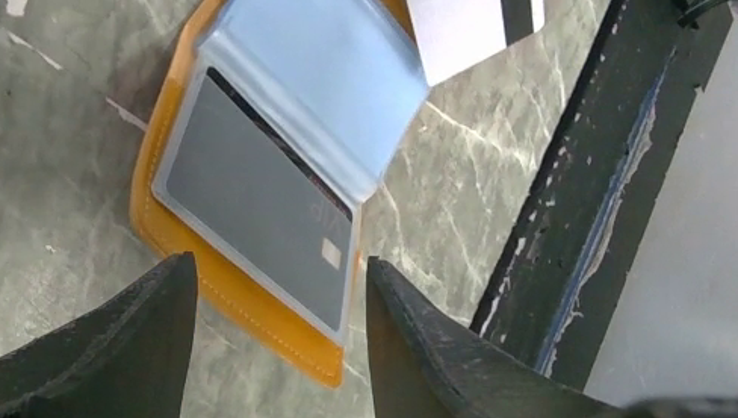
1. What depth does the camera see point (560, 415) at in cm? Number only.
6.8
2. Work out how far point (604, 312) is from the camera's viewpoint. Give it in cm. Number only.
42.7
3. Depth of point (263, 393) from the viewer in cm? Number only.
26.0
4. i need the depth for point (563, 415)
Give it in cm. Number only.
6.8
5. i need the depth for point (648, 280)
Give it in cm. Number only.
46.5
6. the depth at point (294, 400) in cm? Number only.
27.1
